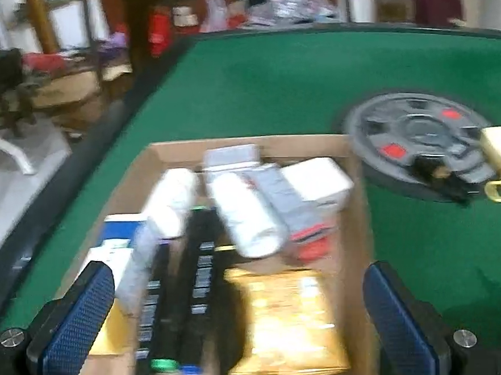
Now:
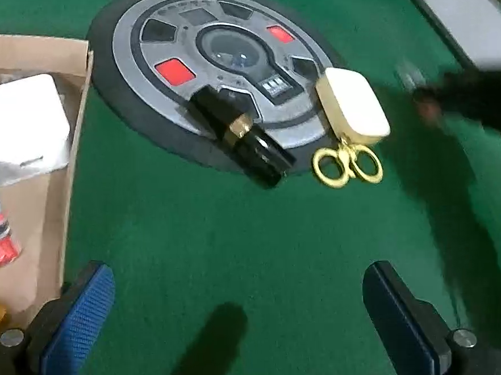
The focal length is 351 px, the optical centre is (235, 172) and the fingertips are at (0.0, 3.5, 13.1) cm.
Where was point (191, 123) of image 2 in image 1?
[410, 178]
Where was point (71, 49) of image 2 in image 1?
[334, 141]
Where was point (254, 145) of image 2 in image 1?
[452, 183]
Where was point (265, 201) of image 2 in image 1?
[464, 215]
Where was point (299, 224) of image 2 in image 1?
[487, 226]
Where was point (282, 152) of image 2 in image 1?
[469, 186]
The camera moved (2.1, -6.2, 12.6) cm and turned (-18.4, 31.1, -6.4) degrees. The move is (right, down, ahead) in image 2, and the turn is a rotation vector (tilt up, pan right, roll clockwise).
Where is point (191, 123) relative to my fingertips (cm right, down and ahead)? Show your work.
Same point in image 1: (410, 178)
Lens distortion: too large to triangulate
Depth by eye ≈ 21.4 cm
Right of the camera = (x - centre x) · depth / focal length = (191 - 235) · 21.4 / 351 = -2.7 cm
Down from the camera = (y - centre y) · depth / focal length = (123 - 172) · 21.4 / 351 = -3.0 cm
From the fingertips = (right, down, depth) - fingertips = (-2.7, -3.0, 21.4) - (0.0, 3.5, 13.1) = (-2.7, -6.5, 8.3) cm
Would closing now pinch that exact spot? no
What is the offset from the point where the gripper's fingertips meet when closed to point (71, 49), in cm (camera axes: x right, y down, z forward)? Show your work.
Same point in image 1: (334, 141)
Lens distortion: too large to triangulate
Depth by eye ≈ 17.0 cm
Right of the camera ≈ -9.1 cm
Down from the camera ≈ -6.8 cm
From the fingertips = (right, down, depth) - fingertips = (-9.1, -6.8, 17.0) - (0.0, 3.5, 13.1) = (-9.1, -10.3, 3.9) cm
Would closing now pinch that exact spot? no
